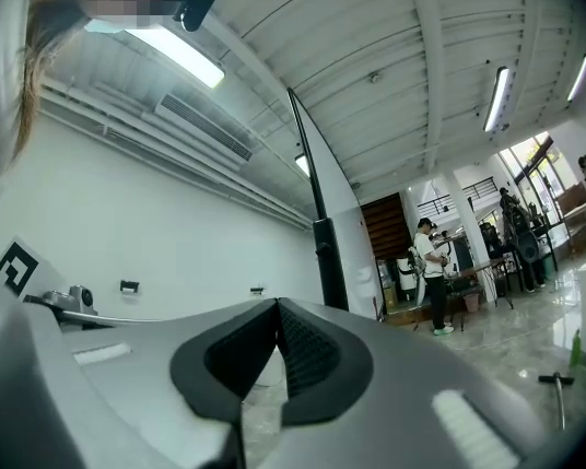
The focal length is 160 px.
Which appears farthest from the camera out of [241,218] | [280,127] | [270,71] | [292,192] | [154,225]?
[292,192]

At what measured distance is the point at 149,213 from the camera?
1.33 meters

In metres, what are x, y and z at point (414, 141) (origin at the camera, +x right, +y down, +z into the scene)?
(1.942, -1.400, 2.050)

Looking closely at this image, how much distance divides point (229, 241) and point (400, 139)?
2.91 metres

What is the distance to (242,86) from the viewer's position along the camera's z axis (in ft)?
3.73

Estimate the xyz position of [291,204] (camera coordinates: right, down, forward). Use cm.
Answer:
(-3.0, -60.4, 333.1)

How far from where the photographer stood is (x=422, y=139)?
2002 millimetres

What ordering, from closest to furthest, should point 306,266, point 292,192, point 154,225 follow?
point 154,225, point 292,192, point 306,266

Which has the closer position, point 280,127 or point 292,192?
point 280,127

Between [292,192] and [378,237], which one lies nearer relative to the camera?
[292,192]

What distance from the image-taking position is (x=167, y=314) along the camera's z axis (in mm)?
1251

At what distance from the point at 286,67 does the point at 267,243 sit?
2.45 m

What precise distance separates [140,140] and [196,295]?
5.797 feet

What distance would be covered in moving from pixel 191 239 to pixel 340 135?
7.378 feet

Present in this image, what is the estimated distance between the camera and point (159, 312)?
118.5 cm

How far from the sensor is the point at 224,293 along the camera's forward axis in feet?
6.12

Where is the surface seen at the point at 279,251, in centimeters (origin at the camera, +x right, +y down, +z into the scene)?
(-25.3, 32.8, 305.9)

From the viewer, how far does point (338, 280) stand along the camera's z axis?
0.25 metres

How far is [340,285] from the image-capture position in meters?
0.24

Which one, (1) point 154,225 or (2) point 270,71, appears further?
(1) point 154,225

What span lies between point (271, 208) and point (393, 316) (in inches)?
113.49

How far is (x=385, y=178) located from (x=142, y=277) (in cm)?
397.2

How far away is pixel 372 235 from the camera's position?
4141mm
